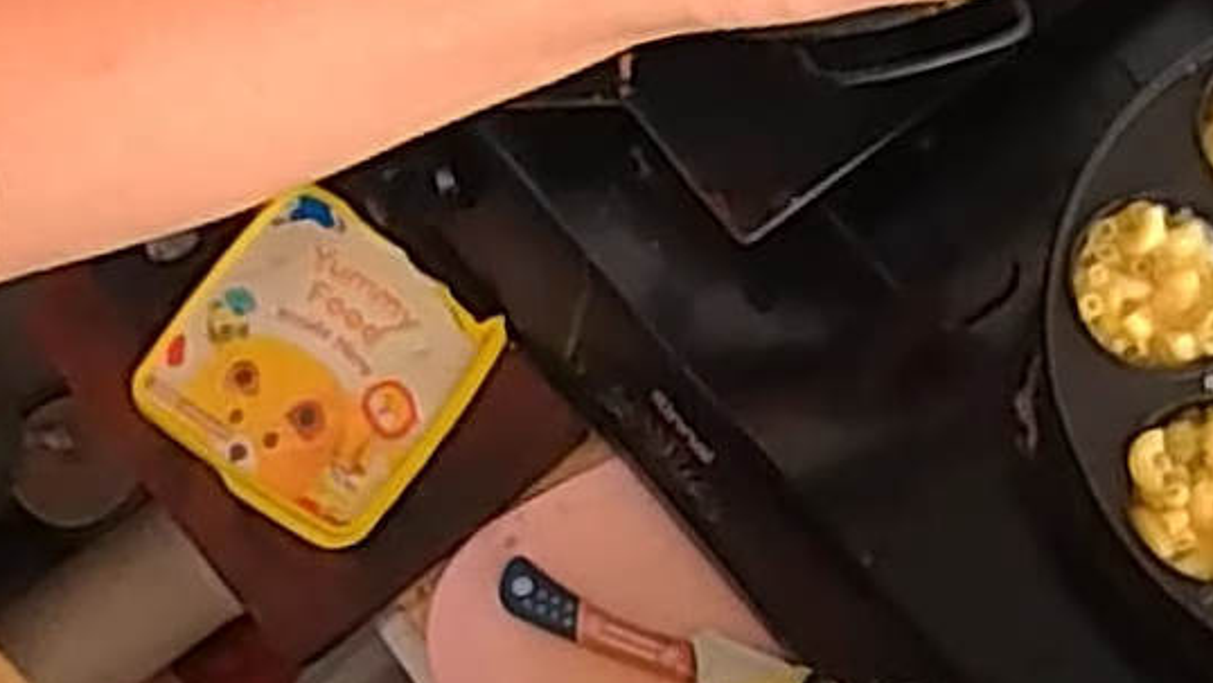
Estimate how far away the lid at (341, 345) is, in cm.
76.3
